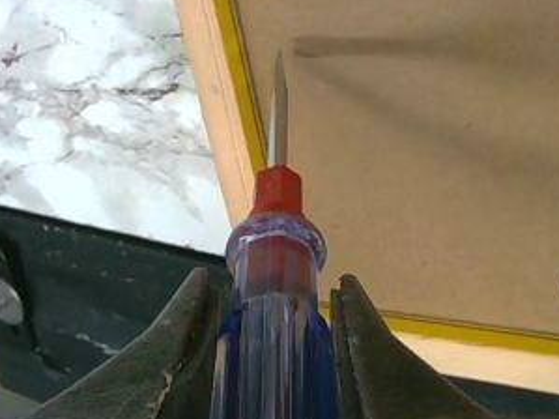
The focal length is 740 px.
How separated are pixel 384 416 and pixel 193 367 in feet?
0.104

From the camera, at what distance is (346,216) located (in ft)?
0.796

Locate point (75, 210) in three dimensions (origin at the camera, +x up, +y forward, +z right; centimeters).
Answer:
(0.0, 33.1, -9.0)

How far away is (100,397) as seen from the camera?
86 millimetres

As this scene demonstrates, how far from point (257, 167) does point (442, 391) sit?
169 millimetres

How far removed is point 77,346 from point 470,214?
0.772 feet

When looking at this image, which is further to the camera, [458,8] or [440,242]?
[440,242]

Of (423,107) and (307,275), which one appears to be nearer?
(307,275)

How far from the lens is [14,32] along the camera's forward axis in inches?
11.66

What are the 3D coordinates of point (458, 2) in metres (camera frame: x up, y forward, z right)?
(0.055, 0.191, 0.048)

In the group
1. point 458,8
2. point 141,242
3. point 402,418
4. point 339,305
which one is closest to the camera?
point 402,418

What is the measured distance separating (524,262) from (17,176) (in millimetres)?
231

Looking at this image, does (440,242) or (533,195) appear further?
(440,242)

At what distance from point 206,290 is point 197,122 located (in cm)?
14.7

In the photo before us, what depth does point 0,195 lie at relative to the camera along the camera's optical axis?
13.91 inches

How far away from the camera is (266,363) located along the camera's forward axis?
11.9 cm

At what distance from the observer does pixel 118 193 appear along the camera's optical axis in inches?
12.23

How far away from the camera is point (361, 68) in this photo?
0.702 ft

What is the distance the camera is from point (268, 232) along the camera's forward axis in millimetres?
143

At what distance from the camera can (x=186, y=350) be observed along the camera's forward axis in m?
0.103

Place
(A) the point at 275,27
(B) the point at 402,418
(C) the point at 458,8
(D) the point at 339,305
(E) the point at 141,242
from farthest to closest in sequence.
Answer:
(E) the point at 141,242 > (A) the point at 275,27 > (C) the point at 458,8 > (D) the point at 339,305 > (B) the point at 402,418

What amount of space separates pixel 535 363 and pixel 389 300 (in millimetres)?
52

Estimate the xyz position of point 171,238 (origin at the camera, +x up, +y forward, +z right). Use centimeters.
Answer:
(-1.2, 30.8, -4.5)
